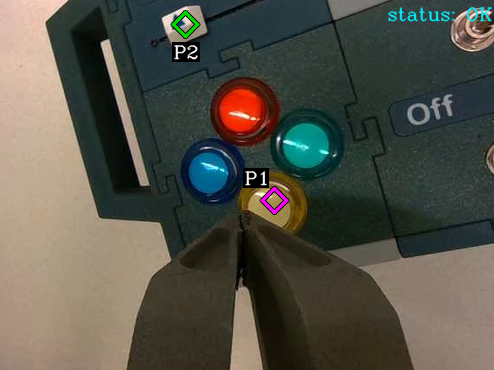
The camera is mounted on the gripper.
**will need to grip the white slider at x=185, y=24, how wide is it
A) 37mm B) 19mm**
B

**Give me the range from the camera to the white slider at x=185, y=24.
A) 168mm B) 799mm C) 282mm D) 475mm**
A

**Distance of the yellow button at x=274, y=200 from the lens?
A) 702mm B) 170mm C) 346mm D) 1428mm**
B

